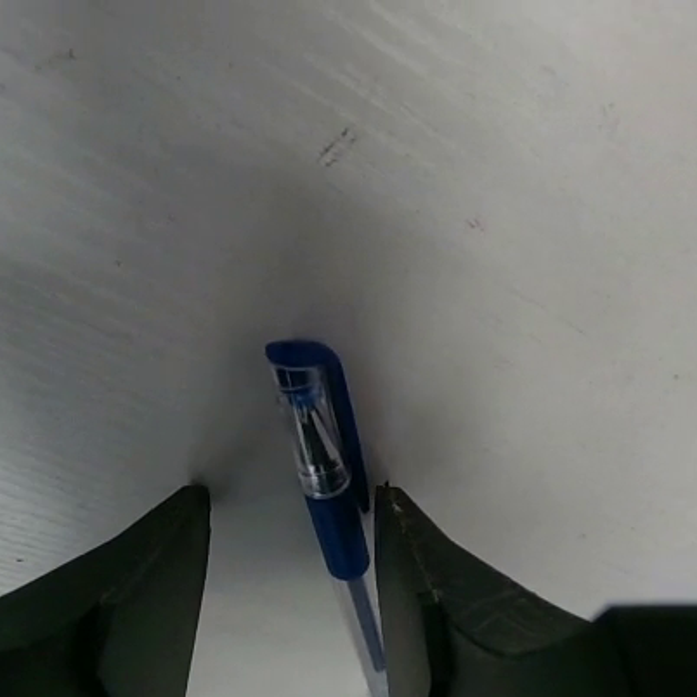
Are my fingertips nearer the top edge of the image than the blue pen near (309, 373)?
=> No.
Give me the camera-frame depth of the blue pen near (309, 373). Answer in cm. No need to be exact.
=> Roughly 12 cm from the viewpoint.
